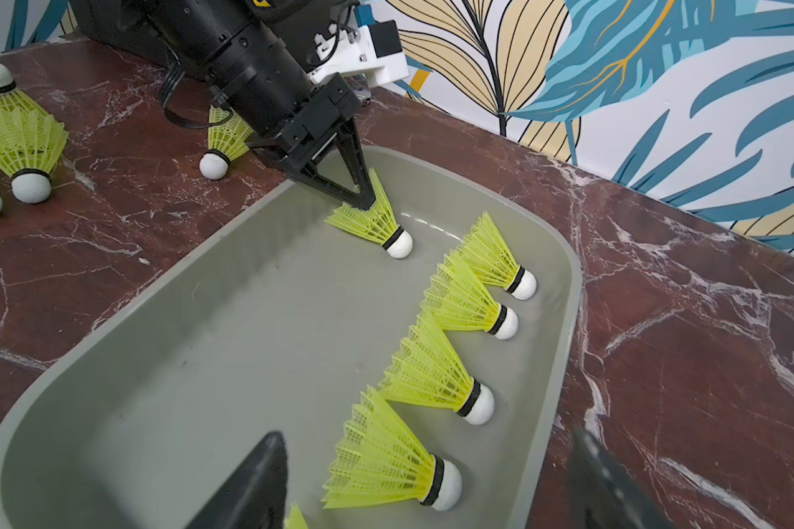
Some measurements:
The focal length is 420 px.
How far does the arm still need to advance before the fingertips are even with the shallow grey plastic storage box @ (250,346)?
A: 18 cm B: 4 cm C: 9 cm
A
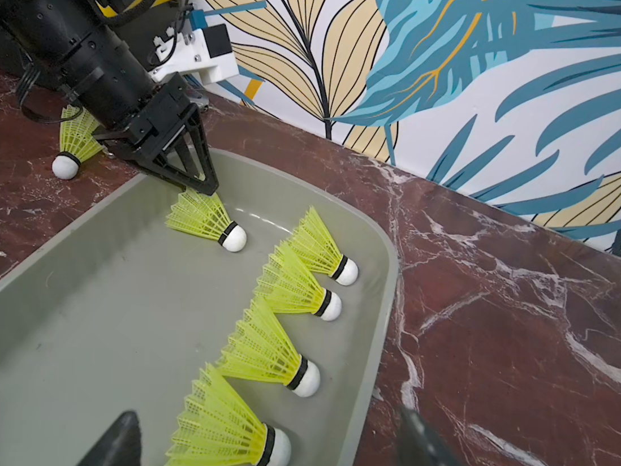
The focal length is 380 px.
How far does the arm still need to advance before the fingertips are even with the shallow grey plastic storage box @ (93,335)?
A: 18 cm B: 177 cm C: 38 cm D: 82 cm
A
